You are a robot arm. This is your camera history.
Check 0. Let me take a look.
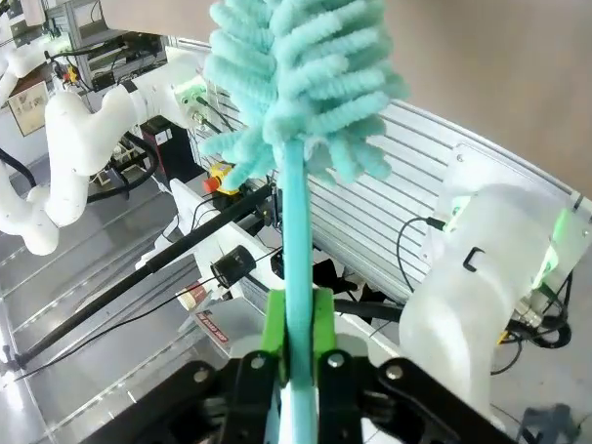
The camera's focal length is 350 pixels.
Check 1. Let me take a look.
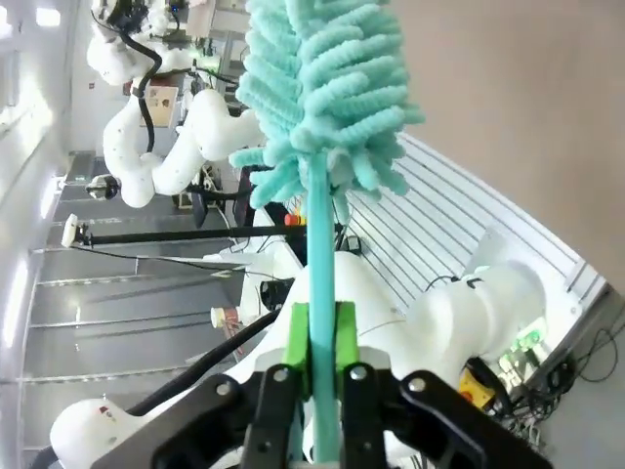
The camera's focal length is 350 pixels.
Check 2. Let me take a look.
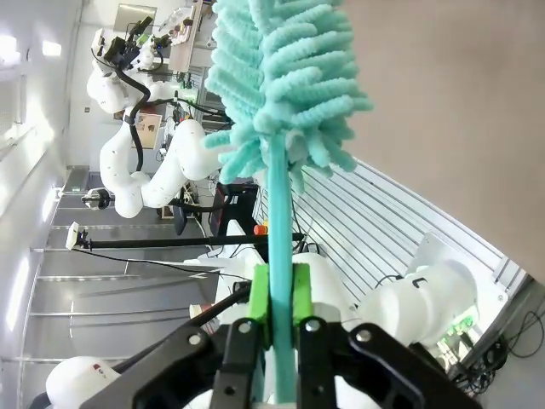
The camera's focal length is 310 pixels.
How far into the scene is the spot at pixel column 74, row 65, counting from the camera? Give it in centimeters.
456.4 cm
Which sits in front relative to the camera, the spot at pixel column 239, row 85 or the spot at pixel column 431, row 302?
the spot at pixel column 239, row 85
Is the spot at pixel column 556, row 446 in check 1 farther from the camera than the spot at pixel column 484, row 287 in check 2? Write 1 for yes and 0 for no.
1
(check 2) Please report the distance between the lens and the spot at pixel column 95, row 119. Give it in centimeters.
540.1 cm
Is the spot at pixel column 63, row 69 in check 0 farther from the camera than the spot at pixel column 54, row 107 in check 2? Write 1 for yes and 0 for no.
0
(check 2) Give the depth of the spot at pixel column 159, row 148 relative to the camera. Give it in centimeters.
329.0 cm
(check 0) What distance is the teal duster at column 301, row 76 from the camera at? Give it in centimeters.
12.3 cm
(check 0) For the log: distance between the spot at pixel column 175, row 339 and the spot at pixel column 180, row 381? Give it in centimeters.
313.3 cm
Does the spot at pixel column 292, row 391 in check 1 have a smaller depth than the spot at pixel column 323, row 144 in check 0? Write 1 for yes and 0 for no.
1
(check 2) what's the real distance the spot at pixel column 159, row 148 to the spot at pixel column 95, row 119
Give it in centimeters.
335.9 cm
